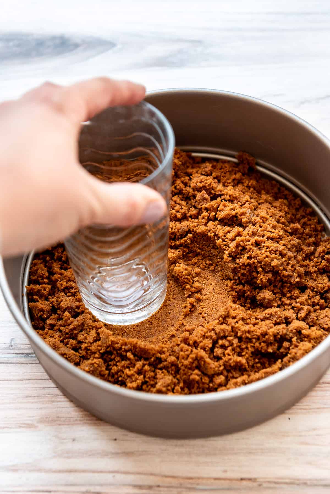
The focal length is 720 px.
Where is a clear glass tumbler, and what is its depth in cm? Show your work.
Location: (130, 250)
Endpoints: (118, 323), (134, 105)
Apparent size = √((134 − 118)² + (323 − 105)²) = 219 px
Actual size ≈ 13.0 cm
Depth = focal length × actual size ÷ apparent size = 720 × 13.0 ÷ 219 = 42.7 cm
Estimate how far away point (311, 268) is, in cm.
45.6
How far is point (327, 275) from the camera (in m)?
0.458
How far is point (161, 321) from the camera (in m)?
0.452
